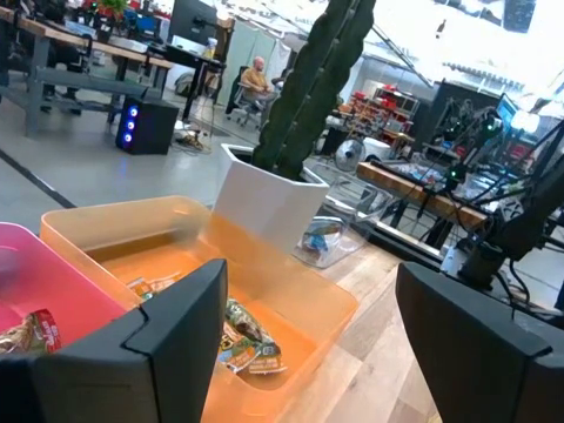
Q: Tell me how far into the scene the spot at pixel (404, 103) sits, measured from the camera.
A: about 4275 millimeters
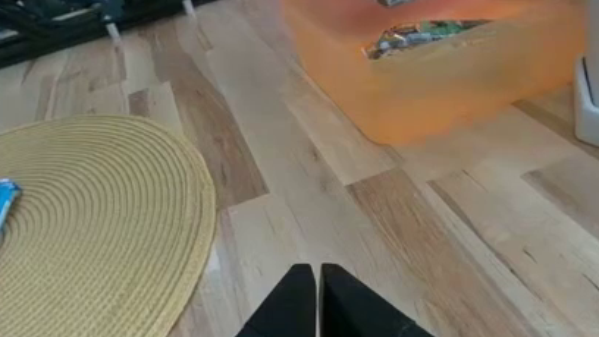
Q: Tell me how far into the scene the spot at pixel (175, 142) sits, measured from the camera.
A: about 380 millimeters
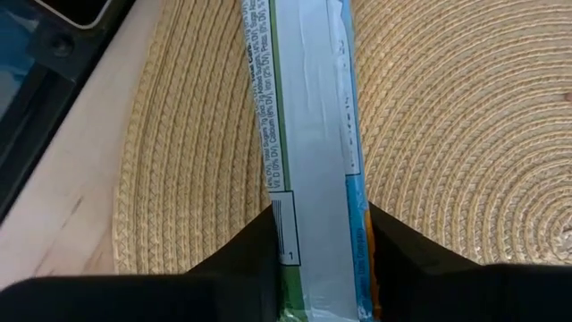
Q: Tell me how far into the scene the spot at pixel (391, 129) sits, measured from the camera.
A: about 115 millimeters
